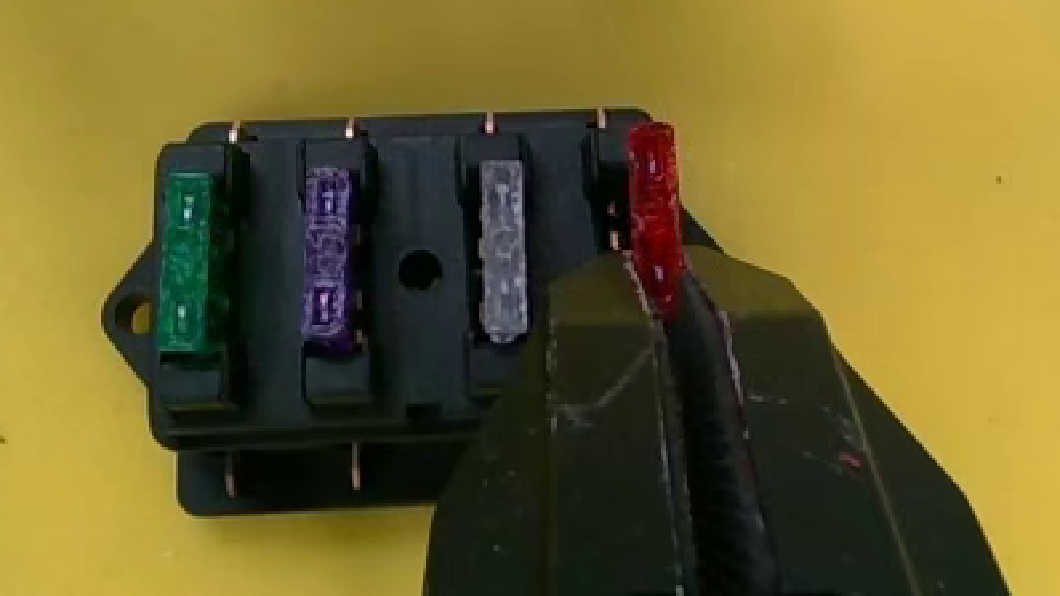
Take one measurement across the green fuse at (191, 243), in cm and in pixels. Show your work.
Real span ≈ 2.1 cm
Edge pixels: (191, 174), (191, 355)
Apparent span = 355 − 174 = 181 px
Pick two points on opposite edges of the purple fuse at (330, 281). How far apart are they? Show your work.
Real span ≈ 2.2 cm
Edge pixels: (330, 168), (330, 352)
Apparent span = 352 − 168 = 184 px
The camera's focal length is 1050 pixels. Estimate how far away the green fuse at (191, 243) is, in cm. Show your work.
Depth = focal length × real span / apparent span = 1050 × 2.1 / 181 = 12.2 cm
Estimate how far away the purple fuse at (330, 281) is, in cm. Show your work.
Depth = focal length × real span / apparent span = 1050 × 2.2 / 184 = 12.6 cm
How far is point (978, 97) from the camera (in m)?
0.156
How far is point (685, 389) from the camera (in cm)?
7.9
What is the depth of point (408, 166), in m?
0.132
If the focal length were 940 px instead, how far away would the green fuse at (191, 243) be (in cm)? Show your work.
Depth = focal length × real span / apparent span = 940 × 2.1 / 181 = 10.9 cm
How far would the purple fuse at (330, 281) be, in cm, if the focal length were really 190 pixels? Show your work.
Depth = focal length × real span / apparent span = 190 × 2.2 / 184 = 2.3 cm
